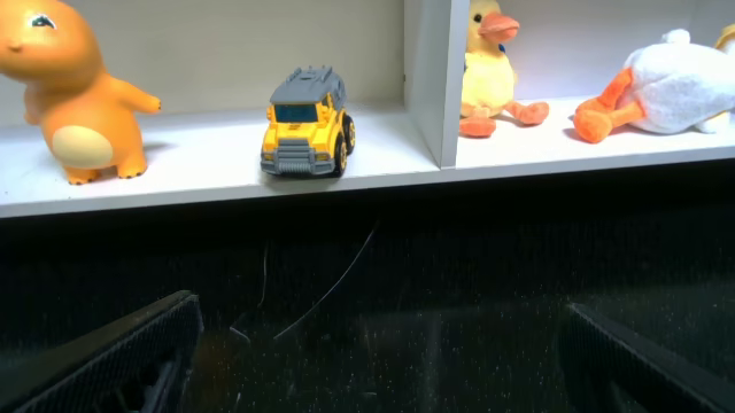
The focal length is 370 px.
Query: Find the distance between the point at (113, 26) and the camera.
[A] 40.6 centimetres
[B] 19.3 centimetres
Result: [A]
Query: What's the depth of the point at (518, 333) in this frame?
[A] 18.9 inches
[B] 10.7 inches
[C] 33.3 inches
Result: [B]
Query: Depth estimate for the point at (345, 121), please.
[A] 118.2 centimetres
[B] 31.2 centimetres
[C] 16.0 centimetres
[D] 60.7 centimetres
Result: [B]
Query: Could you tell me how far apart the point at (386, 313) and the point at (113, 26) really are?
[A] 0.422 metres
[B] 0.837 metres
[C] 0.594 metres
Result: [A]
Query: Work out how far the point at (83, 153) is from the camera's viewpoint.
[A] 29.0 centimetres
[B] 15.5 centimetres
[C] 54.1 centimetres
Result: [A]
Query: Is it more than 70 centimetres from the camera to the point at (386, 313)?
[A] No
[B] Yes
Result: [A]
